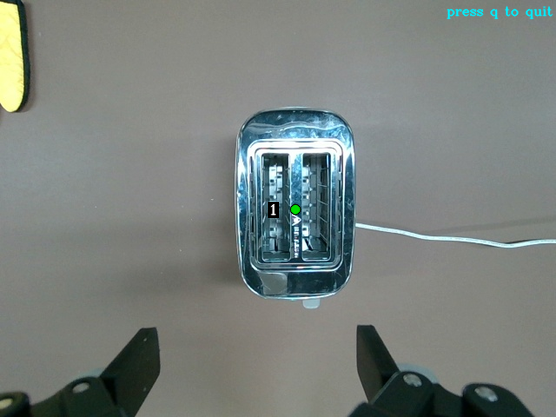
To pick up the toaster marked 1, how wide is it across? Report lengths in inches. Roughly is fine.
6

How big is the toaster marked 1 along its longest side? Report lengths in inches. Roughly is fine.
10

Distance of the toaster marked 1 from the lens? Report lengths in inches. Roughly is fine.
17

